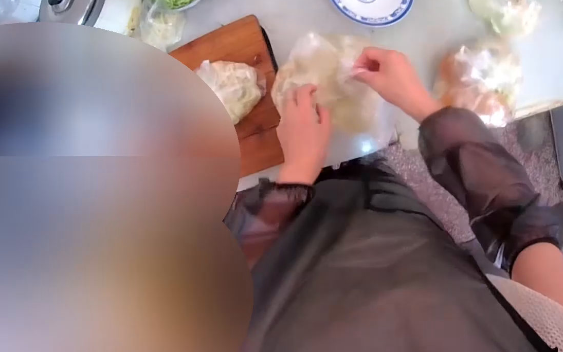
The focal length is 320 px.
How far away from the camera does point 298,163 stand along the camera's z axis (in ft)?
1.45

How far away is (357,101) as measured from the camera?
1.775 feet

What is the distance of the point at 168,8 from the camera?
1.819ft

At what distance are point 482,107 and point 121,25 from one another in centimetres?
71.5

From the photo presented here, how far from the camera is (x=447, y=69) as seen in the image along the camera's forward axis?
1.657 ft

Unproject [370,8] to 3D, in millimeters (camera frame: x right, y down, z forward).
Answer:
(161, -318, 522)

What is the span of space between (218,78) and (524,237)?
0.53 meters

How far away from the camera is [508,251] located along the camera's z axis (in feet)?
0.99

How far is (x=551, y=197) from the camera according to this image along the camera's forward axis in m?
1.21

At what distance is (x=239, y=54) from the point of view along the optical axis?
577 millimetres

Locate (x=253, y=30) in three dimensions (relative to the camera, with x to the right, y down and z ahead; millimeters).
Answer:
(-64, -283, 574)

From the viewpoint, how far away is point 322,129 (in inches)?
17.94

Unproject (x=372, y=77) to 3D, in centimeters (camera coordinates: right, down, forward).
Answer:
(12.7, -13.8, 41.5)

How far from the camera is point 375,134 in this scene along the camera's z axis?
56.1cm
